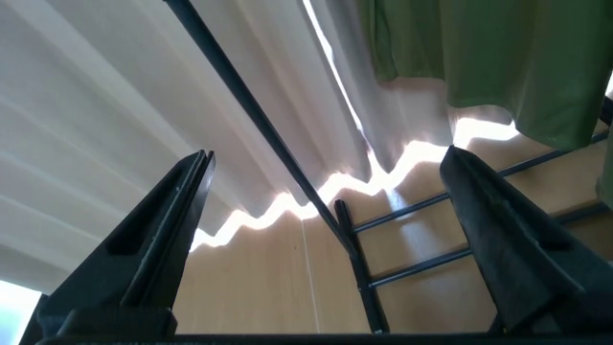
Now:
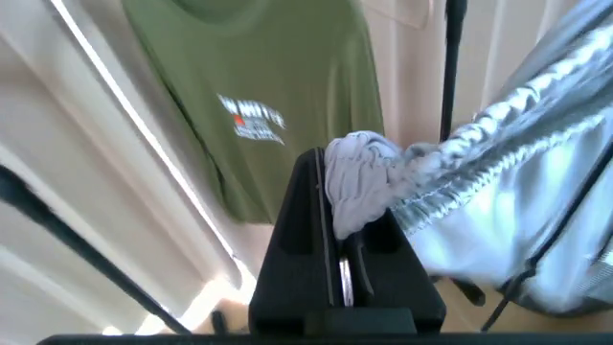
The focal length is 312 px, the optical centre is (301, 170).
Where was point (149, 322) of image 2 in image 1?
[272, 206]
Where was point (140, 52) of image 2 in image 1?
out of view
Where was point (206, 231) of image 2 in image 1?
[337, 102]
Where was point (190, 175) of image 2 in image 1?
[325, 16]
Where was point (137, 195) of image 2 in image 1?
[262, 48]
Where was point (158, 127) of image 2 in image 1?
out of view
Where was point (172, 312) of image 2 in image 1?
[295, 198]
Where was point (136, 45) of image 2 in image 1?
out of view
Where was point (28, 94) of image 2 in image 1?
out of view
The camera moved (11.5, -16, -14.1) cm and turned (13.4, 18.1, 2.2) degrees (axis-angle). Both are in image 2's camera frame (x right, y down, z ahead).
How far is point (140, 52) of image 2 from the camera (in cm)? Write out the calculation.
Match in image 1: out of view, so can't triangulate
Depth by eye ≈ 57.4 cm
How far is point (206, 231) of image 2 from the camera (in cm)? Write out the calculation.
Match in image 1: (337, 102)
Lens distortion: small
Corrected for the turn = (337, 102) rotated by (-13.4, -18.1, -2.2) degrees = (236, 177)
Parallax in y = 177 - 231 = -54 px
Pixels from centre = 177 - 170 = 7 px
Depth = (focal length * move down - pixels from centre * move ahead) / parallax = (312 * (-16) - 7 * (-14.1)) / (-54) = (-4992 - (-98.7)) / (-54) = -4893.3 / (-54) = 90.6 cm
